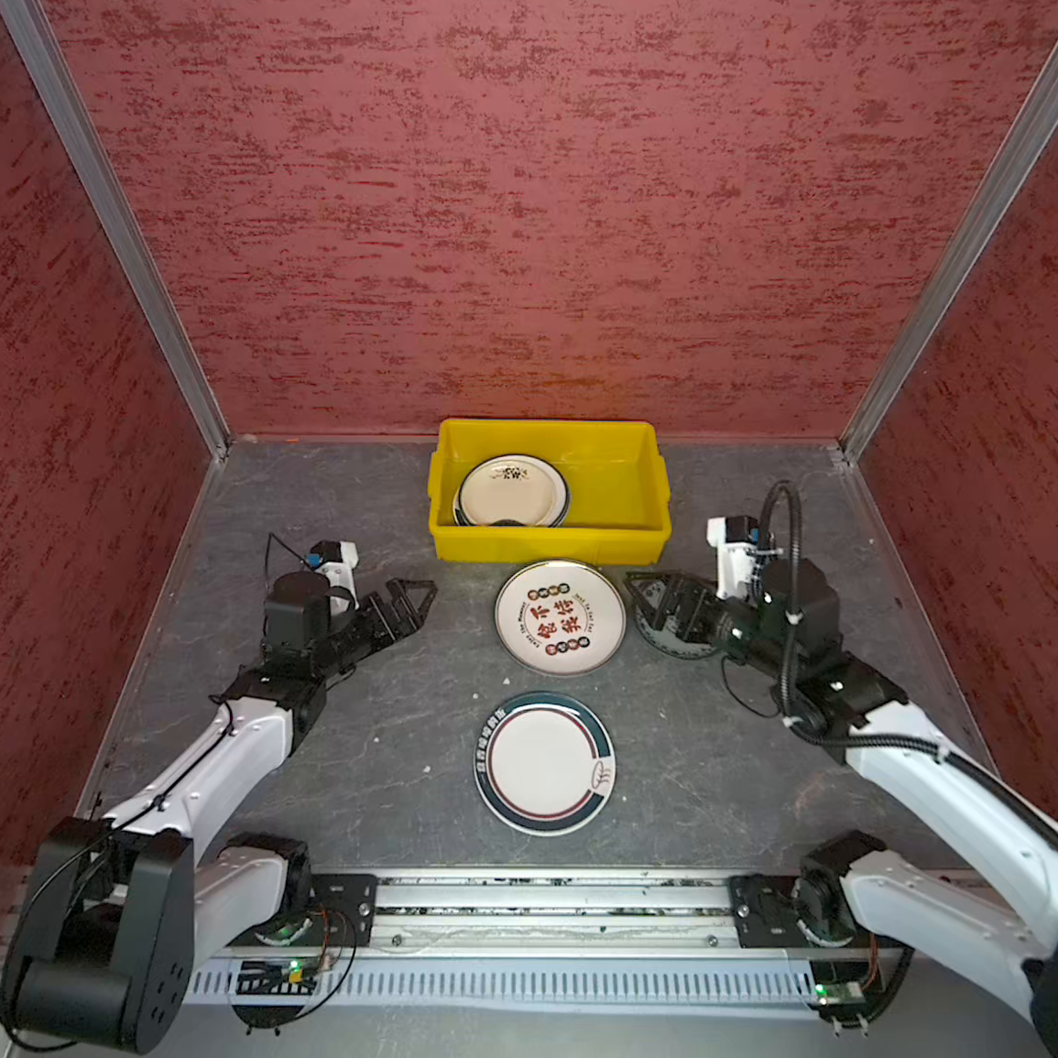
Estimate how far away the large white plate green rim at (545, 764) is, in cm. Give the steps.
Actual span ≈ 18.3 cm
Edges: (494, 816), (596, 713)
Apparent span = √((596 − 494)² + (816 − 713)²) = 145 px
Focal length ≈ 660 px
Distance from the camera = focal length × actual span / apparent span = 660 × 18.3 / 145 = 83.3 cm
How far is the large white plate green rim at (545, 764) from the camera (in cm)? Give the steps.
Actual span ≈ 17.9 cm
Edges: (494, 713), (596, 815)
Apparent span = √((596 − 494)² + (815 − 713)²) = 144 px
Distance from the camera = focal length × actual span / apparent span = 660 × 17.9 / 144 = 82.0 cm
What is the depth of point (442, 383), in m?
1.186
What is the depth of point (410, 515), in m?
1.138
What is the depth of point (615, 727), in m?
0.896
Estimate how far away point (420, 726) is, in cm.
88.9
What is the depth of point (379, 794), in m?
0.841
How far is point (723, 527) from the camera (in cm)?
73.4
